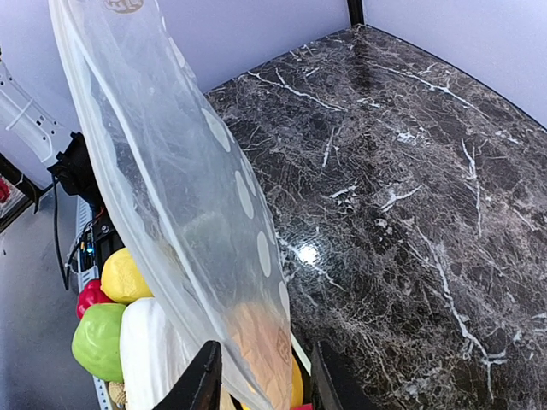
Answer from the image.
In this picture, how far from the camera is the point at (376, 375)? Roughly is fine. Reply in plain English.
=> From the viewpoint of this photo, the point at (376, 375) is 25 cm away.
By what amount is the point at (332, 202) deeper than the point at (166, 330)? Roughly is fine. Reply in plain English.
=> The camera's distance to the point at (332, 202) is greater than its distance to the point at (166, 330) by 21 cm.
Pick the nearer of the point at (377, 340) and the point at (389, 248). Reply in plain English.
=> The point at (377, 340) and the point at (389, 248) differ in depth, and the closer of them is the point at (377, 340).
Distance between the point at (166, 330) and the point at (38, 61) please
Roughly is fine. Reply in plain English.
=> Measured in 3D, the distance from the point at (166, 330) to the point at (38, 61) is 62 cm.
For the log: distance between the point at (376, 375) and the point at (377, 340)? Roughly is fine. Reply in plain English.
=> The distance separating the point at (376, 375) and the point at (377, 340) is roughly 4 cm.
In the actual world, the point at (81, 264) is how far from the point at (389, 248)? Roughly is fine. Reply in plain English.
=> The distance from the point at (81, 264) to the point at (389, 248) is 50 cm.
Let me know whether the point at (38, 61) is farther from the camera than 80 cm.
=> no
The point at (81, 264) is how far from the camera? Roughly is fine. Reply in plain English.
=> The point at (81, 264) sits 45 cm from the camera.
